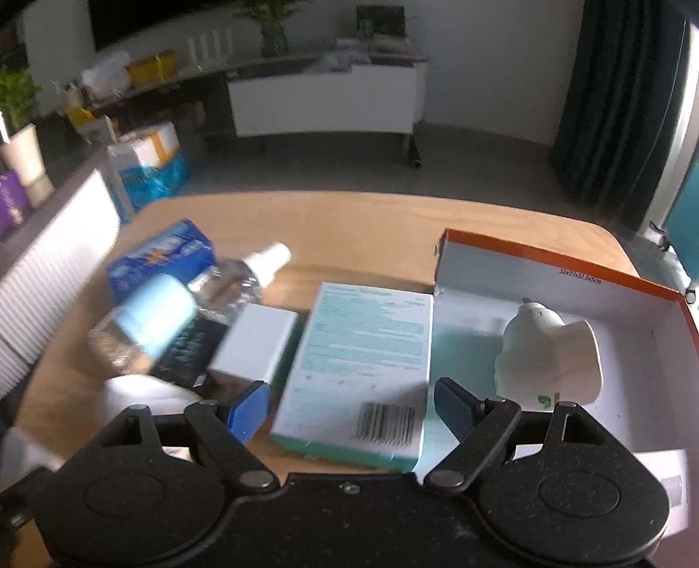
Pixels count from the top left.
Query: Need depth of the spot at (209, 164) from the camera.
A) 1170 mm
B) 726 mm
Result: A)
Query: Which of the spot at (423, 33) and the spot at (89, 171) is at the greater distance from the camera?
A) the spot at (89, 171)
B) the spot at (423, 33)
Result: B)
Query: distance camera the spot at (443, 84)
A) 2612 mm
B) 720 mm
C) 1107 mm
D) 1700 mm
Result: C)
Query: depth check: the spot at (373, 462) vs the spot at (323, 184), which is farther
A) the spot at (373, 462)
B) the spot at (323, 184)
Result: B)
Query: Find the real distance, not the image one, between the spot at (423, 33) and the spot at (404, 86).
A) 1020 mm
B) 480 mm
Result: B)
